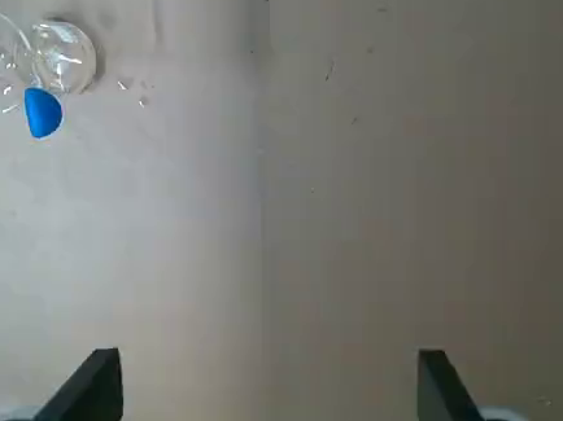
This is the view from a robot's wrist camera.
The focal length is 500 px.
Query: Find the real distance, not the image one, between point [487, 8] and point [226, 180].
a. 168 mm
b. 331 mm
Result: b. 331 mm
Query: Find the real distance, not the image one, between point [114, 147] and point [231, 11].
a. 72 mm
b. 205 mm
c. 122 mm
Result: b. 205 mm
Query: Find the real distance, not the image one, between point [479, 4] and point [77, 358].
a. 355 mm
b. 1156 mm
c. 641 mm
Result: c. 641 mm
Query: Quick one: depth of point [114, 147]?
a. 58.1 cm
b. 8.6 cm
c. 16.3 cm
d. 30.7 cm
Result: a. 58.1 cm
